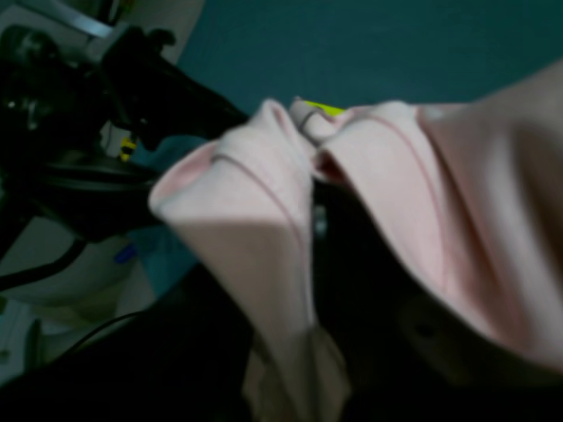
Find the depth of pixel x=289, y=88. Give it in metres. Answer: about 0.242 metres
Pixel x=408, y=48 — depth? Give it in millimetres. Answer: about 175 millimetres
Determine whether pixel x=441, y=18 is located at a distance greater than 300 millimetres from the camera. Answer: nope
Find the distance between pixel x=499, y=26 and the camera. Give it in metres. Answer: about 0.140 metres
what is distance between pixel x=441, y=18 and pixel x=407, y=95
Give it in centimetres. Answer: about 4.3 centimetres
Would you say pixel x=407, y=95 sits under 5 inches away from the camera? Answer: nope
